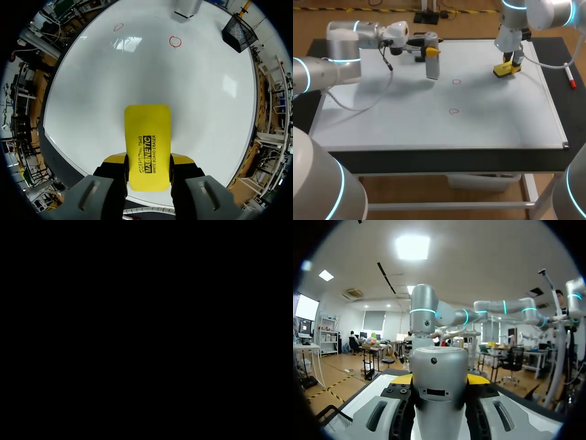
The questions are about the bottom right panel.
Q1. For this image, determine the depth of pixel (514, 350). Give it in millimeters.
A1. 1991 millimeters.

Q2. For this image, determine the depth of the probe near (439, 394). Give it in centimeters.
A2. 6.7 centimeters.

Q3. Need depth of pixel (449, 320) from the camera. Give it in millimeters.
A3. 416 millimeters.

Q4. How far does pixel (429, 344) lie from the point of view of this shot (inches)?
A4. 13.3 inches.

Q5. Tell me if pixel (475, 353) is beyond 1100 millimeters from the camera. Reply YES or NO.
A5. YES.

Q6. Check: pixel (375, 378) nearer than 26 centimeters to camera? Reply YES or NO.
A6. NO.

